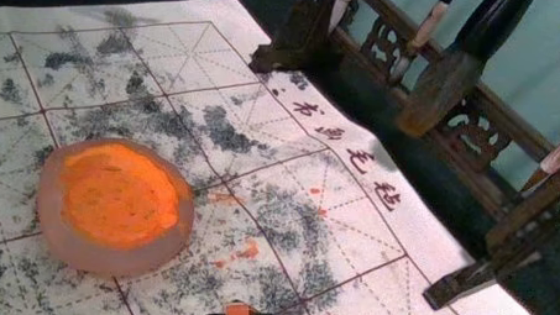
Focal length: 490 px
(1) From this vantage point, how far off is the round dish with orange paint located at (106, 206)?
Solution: Approx. 293 millimetres
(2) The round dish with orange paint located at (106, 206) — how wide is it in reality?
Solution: Approx. 92 millimetres
